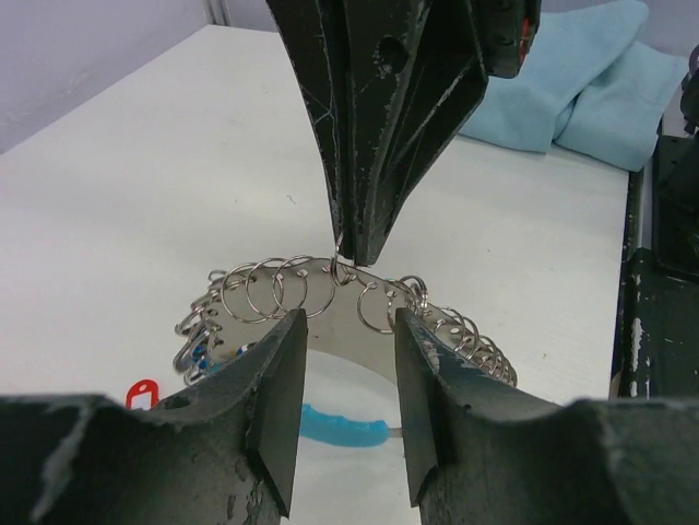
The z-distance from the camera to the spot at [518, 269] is 36.0 cm.
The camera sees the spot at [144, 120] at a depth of 56.0 cm.
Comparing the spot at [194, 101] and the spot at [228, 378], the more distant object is the spot at [194, 101].
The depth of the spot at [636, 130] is 42.5 cm.
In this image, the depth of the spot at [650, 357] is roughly 30.0 cm.
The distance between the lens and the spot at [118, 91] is 61.9 cm.
